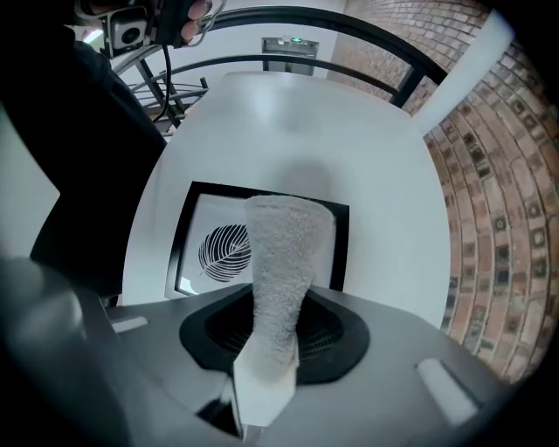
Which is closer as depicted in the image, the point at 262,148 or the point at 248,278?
the point at 248,278

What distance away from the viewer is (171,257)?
0.450 ft

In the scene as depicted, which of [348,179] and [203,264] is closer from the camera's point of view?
[203,264]

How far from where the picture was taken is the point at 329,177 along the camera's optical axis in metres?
0.170

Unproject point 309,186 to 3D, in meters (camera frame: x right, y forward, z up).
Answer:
(0.038, 0.166, 0.043)

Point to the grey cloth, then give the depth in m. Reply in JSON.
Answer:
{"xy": [284, 252], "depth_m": 0.084}

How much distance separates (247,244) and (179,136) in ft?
0.790

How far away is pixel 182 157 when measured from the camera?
17.3 centimetres

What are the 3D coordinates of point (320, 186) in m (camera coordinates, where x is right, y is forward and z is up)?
(0.053, 0.166, 0.044)

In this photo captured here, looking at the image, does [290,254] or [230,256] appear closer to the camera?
[290,254]

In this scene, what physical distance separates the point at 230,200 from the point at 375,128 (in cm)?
31.3

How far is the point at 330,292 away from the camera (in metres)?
0.083

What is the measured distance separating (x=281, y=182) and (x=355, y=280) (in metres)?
0.154

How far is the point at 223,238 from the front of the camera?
5.73 inches

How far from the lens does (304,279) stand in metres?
0.084

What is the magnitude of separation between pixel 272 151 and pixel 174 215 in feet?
0.535

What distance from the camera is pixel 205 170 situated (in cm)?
16.7

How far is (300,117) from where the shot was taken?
201 mm
